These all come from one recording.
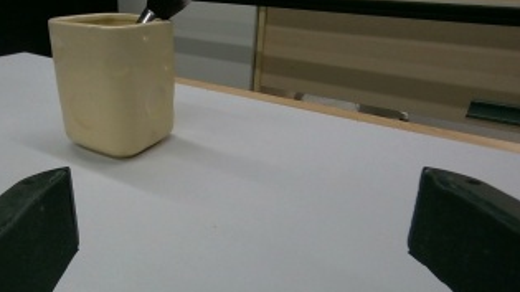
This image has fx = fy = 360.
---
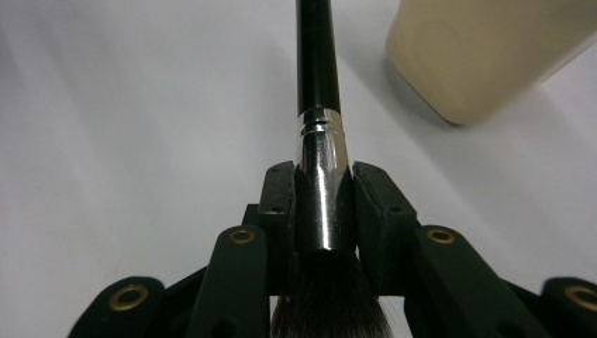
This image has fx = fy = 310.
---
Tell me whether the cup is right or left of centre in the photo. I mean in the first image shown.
left
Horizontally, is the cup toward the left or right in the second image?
right
